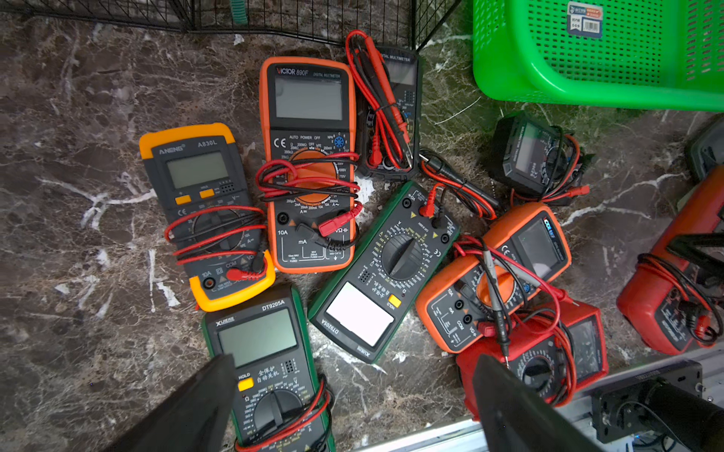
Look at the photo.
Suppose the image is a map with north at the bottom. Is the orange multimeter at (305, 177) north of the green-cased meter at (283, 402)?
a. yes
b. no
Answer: b.
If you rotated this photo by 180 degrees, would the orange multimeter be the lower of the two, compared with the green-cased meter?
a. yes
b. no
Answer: a.
